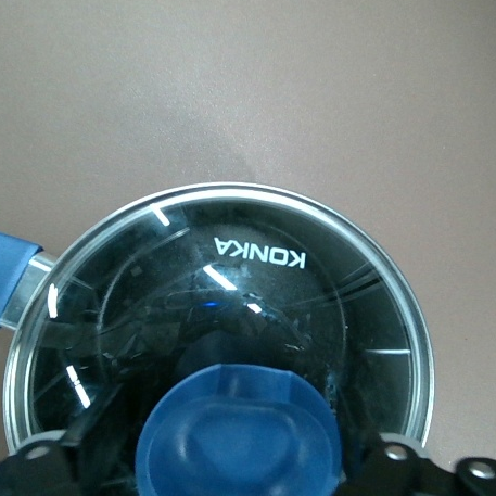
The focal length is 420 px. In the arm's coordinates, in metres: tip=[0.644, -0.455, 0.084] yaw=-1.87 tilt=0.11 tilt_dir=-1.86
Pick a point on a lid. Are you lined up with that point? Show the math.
Lid: at (201, 276)
Spot straight below the gripper: (232, 399)
Error right in the picture ≈ -0.011 m
Error up in the picture ≈ 0.049 m
Picture right, in the arm's axes = (cos(yaw), sin(yaw)) = (cos(-1.87), sin(-1.87)) = (-0.295, -0.956)
Picture up, in the arm's axes = (-sin(yaw), cos(yaw)) = (0.956, -0.295)
Move = error right × picture right + error up × picture up = -0.011 × (-0.295, -0.956) + 0.049 × (0.956, -0.295) = (0.050, -0.004) m
Goal = tip + move = (0.644, -0.455) + (0.050, -0.004) = (0.694, -0.459) m
Distance to move = √(0.050² + (-0.004)²) = 0.050 m
Lined up (within 0.02 m)? 0.050 ≥ 0.02, so no
